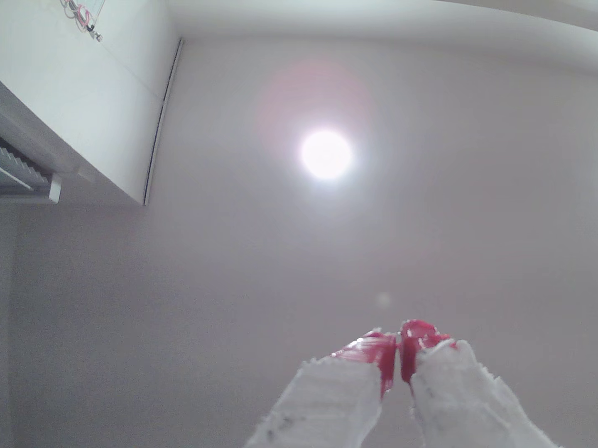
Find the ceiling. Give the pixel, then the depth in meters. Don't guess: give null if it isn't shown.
455,259, 1.30 m

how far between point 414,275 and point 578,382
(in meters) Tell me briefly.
The distance is about 0.57 m.

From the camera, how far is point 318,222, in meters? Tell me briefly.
Close to 1.36 m.

